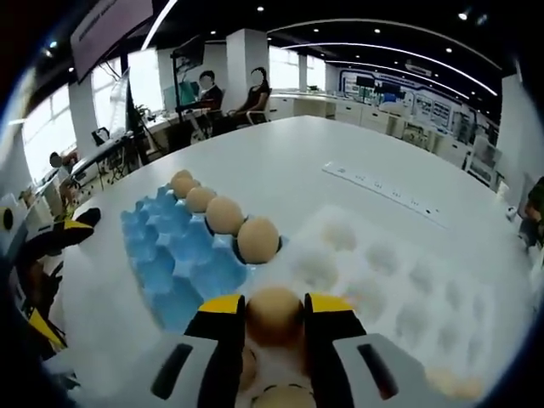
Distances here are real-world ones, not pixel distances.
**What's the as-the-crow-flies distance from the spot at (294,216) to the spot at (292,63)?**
approx. 650.7 cm

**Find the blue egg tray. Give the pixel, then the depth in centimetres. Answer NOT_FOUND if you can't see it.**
(174,259), 16.0 cm

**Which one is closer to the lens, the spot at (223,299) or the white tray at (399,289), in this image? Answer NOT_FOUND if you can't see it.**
the spot at (223,299)

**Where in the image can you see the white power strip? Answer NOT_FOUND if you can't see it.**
(382,194)

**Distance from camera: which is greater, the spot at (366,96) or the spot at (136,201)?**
the spot at (366,96)

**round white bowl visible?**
no

